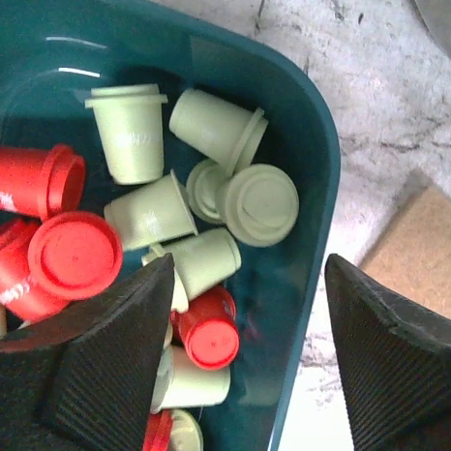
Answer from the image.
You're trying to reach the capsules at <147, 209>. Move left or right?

Left

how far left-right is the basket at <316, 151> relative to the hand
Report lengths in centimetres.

Right 3.3 cm

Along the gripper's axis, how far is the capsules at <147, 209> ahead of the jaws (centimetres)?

Roughly 3.5 cm

